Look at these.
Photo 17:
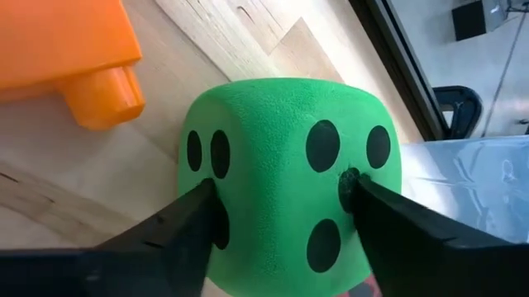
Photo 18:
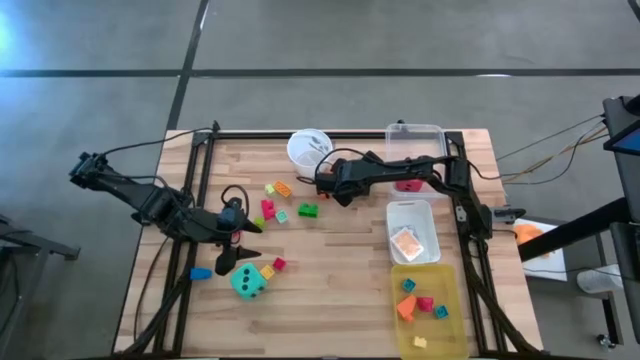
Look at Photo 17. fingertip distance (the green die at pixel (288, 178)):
1.2 inches
